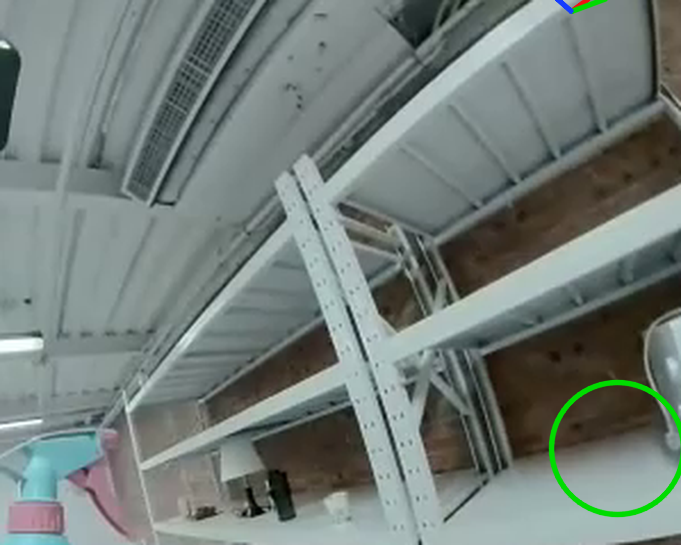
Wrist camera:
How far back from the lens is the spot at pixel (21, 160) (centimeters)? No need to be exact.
~136cm

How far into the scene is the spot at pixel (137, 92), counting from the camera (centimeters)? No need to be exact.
~149cm

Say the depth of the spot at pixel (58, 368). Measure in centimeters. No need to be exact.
~320cm

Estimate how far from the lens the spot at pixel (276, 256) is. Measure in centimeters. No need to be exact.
~104cm

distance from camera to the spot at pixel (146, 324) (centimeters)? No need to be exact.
~331cm

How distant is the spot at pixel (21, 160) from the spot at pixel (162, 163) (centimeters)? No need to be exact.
~78cm

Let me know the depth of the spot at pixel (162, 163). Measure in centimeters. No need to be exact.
~149cm

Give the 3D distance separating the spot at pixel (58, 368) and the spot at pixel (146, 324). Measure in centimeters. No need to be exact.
~144cm

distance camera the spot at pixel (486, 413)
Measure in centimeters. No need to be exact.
~112cm

